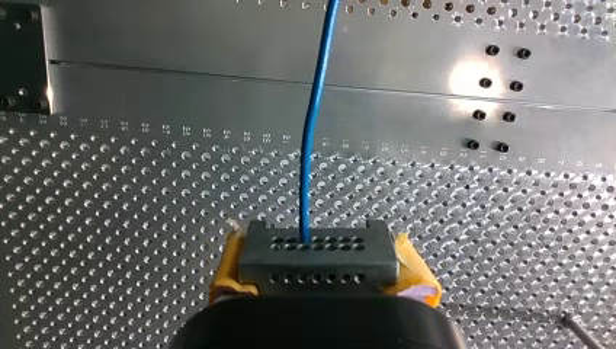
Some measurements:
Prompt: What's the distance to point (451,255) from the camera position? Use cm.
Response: 47.9 cm

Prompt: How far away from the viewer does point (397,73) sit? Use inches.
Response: 16.5 in

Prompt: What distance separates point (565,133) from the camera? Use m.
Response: 0.438 m

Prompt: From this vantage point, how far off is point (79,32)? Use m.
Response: 0.407 m

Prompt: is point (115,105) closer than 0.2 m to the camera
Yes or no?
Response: no

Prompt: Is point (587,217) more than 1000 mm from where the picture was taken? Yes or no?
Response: no

